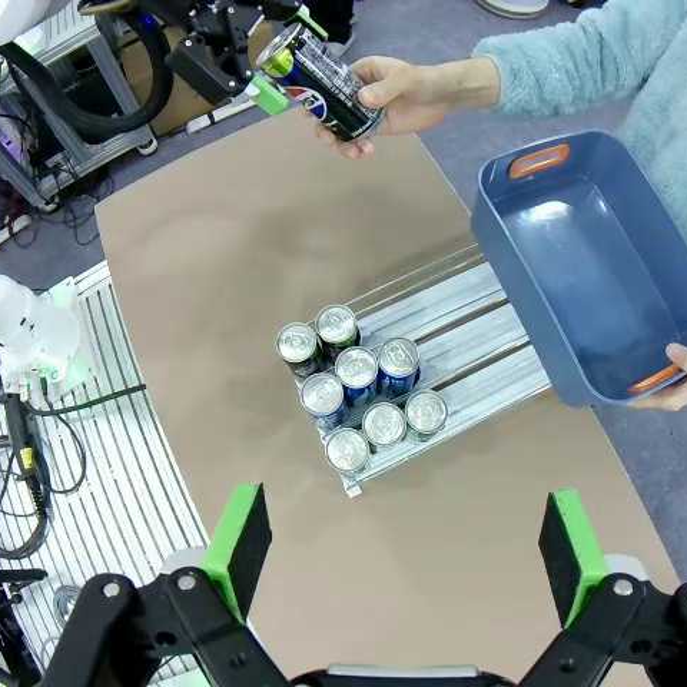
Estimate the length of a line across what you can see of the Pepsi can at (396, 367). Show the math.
True span ~ 4.6 cm
Endpoints: (380, 369), (418, 365)
Apparent span = sqrt((418 - 380)**2 + (369 - 365)**2) = 38 px
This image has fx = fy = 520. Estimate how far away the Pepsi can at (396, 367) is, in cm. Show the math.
Depth = focal length * true span / apparent span = 520 * 4.6 / 38 = 62.9 cm
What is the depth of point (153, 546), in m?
0.802
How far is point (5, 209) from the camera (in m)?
1.776
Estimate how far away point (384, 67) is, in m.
0.432
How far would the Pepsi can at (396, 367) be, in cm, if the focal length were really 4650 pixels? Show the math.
Depth = focal length * true span / apparent span = 4650 * 4.6 / 38 = 562.9 cm
